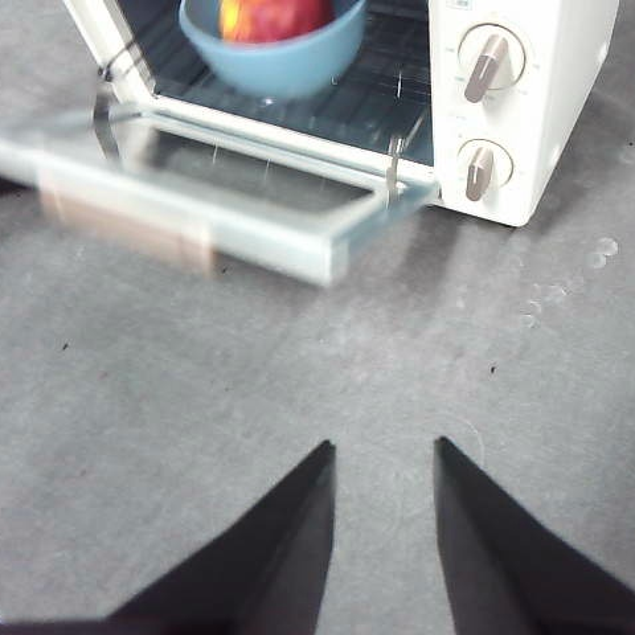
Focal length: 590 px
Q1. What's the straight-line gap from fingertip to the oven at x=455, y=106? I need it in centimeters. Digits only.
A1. 27.9

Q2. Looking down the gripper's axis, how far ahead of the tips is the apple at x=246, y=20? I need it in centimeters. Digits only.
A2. 32.8

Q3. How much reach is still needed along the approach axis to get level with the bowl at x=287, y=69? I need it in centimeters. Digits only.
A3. 32.6

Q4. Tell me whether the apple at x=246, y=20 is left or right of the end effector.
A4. left

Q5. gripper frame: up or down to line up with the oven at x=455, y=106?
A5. up

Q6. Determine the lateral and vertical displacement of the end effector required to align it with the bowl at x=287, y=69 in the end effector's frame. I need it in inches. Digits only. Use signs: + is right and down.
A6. -2.5, -3.2

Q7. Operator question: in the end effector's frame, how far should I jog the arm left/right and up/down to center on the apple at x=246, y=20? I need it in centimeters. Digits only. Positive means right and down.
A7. -8.8, -11.0

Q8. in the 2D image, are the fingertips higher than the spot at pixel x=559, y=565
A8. yes

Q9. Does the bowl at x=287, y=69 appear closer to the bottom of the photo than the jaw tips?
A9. no

